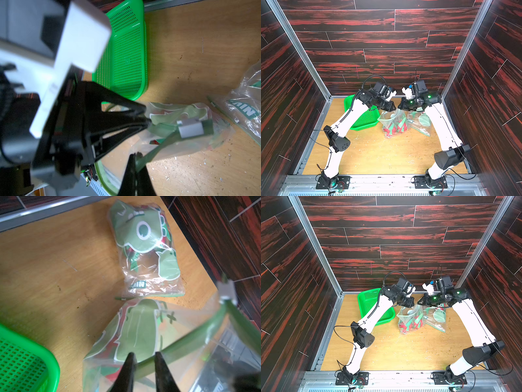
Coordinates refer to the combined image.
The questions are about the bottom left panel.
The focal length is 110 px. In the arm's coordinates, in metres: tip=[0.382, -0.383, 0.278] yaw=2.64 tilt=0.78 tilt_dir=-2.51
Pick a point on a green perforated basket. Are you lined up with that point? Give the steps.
Green perforated basket: pixel (12, 357)
Where the gripper would land if lowered straight down: (109, 332)
Offset right in the picture ≈ -0.205 m
Offset up in the picture ≈ -0.042 m
Picture right, in the arm's axes = (cos(yaw), sin(yaw)) = (cos(2.64), sin(2.64)) = (-0.877, 0.481)
Picture up, in the arm's axes = (-sin(yaw), cos(yaw)) = (-0.481, -0.877)
Move = offset right · picture right + offset up · picture up = -0.205 · (-0.877, 0.481) + (-0.042) · (-0.481, -0.877) = (0.200, -0.062) m
Goal = tip + move = (0.382, -0.383) + (0.200, -0.062) = (0.582, -0.445) m
Distance to move = √(0.200² + (-0.062)²) = 0.209 m
Lined up (within 0.02 m)? 0.209 ≥ 0.02, so no
